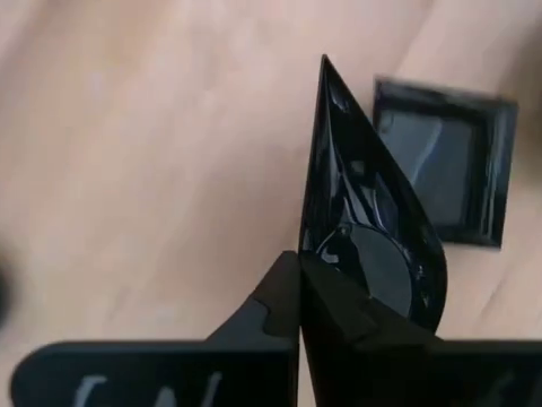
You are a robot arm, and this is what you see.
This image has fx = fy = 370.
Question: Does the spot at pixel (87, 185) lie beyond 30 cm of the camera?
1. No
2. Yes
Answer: 1

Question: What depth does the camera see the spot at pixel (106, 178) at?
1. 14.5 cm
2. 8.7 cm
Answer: 1

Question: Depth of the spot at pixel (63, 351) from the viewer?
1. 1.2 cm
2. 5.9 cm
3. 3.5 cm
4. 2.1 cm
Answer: 3

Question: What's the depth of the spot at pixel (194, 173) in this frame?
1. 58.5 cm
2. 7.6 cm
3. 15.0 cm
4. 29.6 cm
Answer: 3

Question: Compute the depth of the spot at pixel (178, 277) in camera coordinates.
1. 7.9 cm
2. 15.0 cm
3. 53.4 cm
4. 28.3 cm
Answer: 2

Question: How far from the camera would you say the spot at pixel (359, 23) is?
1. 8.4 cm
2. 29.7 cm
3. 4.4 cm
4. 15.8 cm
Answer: 4

